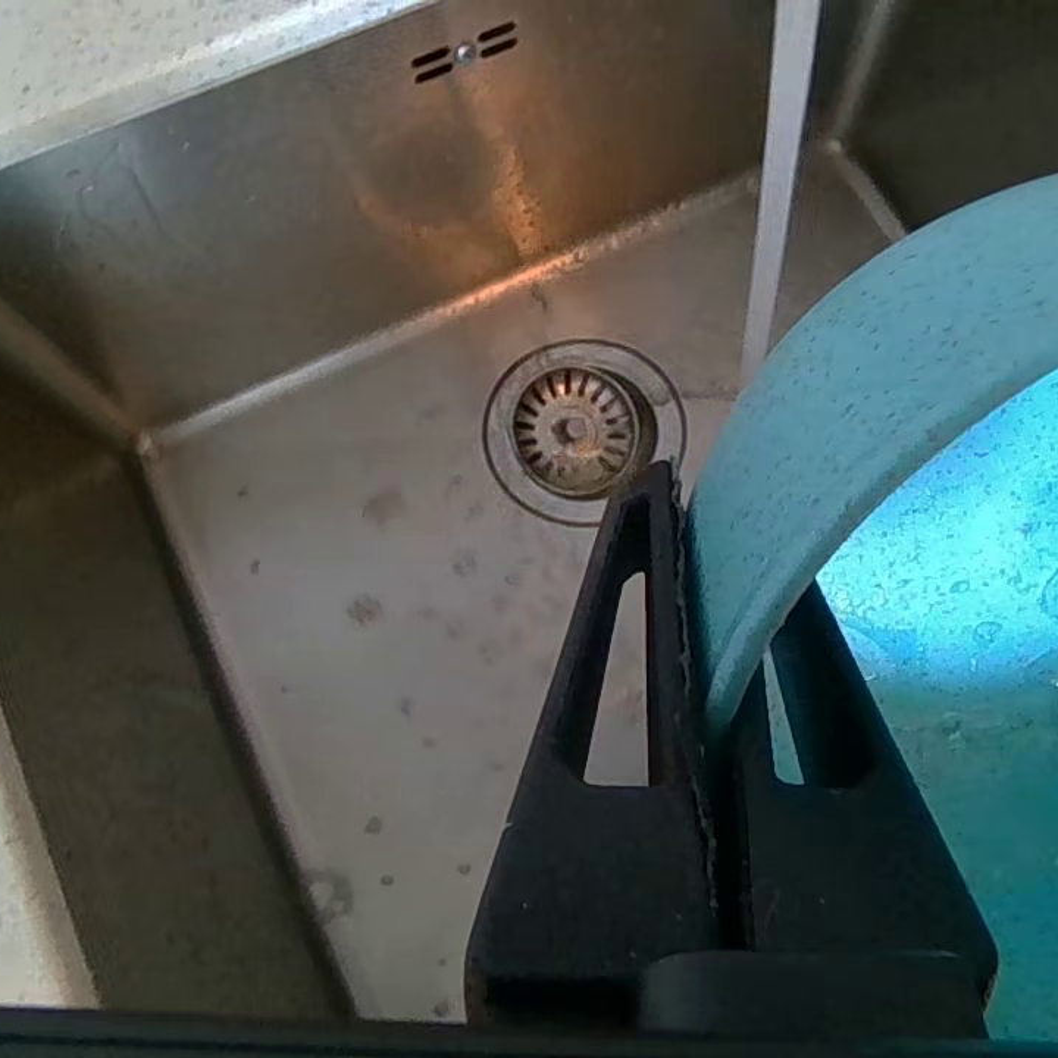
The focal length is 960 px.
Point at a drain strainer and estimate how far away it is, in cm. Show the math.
Pixel: (585, 416)
Edge pixels: (501, 483), (657, 366)
Size in the image = √((657 − 501)² + (483 − 366)²) = 195 px
Actual size ≈ 12.2 cm
Distance from the camera = focal length × actual size ÷ size in the image = 960 × 12.2 ÷ 195 = 60.1 cm
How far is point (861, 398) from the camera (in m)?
0.086
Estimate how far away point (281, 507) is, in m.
0.556
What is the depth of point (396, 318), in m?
0.577
